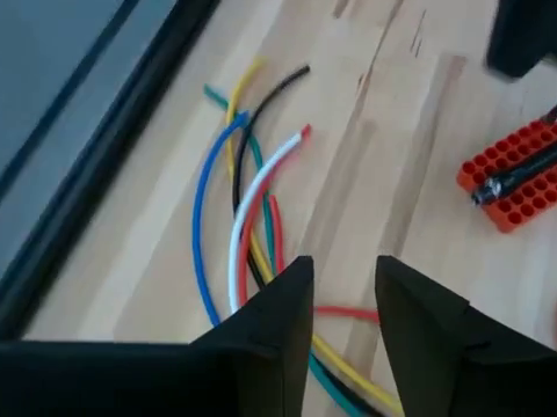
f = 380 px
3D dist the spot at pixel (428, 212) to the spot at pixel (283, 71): 6 in
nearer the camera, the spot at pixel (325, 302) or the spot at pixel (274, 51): The spot at pixel (325, 302)
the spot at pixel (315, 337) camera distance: 8 in
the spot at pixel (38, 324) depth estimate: 9 in
